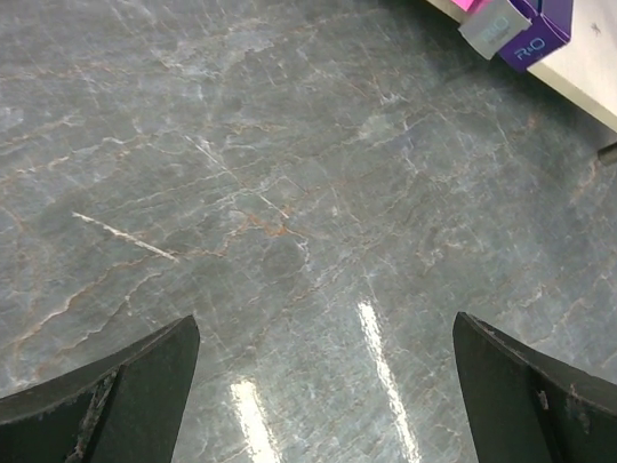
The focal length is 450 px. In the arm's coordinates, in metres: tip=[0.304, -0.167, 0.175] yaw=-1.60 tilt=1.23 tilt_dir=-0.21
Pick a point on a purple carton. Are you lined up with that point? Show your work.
Purple carton: pixel (547, 34)
Where the gripper would land if lowered straight down: (214, 370)
Error right in the picture ~ 0.232 m
Error up in the picture ~ 0.274 m
Picture right, in the arm's axes = (cos(yaw), sin(yaw)) = (cos(-1.60), sin(-1.60)) = (-0.029, -1.000)
Picture up, in the arm's axes = (-sin(yaw), cos(yaw)) = (1.000, -0.029)
Move = error right * picture right + error up * picture up = 0.232 * (-0.029, -1.000) + 0.274 * (1.000, -0.029) = (0.267, -0.240) m
Target = tip + move = (0.304, -0.167) + (0.267, -0.240) = (0.571, -0.407) m
Distance to move = sqrt(0.267**2 + (-0.240)**2) = 0.359 m
Lined up (within 0.02 m)? 0.359 >= 0.02, so no
